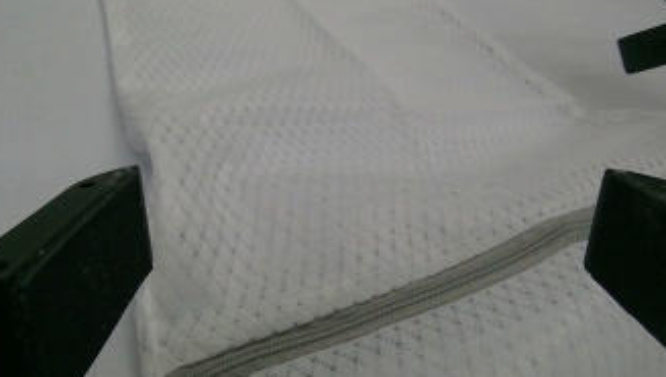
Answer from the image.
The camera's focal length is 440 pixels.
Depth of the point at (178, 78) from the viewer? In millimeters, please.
259 millimeters

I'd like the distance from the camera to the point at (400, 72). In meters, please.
0.307 meters

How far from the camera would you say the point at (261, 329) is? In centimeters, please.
15.9 centimeters

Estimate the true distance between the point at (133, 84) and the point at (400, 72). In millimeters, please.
173 millimeters

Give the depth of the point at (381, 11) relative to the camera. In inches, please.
14.8 inches

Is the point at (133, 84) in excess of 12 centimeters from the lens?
Yep

